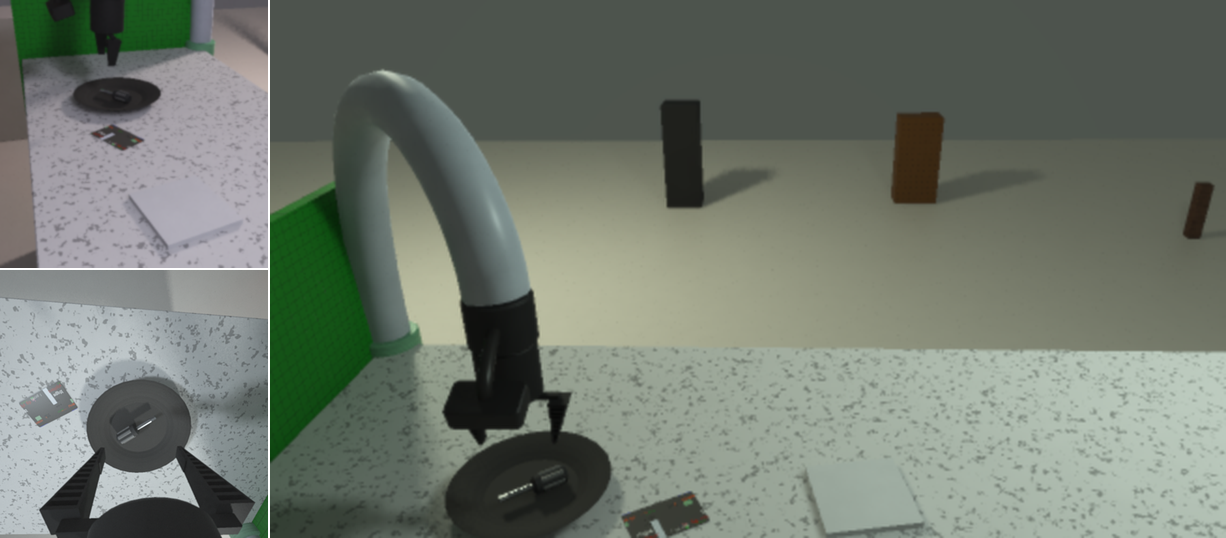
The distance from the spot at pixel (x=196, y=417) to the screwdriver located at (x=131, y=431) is 127 mm.
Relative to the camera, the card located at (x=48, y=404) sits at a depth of 188 mm.
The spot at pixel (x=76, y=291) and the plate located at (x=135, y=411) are 981 mm apart.
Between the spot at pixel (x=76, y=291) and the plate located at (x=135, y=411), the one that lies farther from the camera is the spot at pixel (x=76, y=291).
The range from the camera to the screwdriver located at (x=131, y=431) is 182 mm.
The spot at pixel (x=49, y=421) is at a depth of 198 mm.
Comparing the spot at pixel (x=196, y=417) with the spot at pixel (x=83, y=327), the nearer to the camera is the spot at pixel (x=83, y=327).
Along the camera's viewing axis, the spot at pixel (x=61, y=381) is 178 mm out.
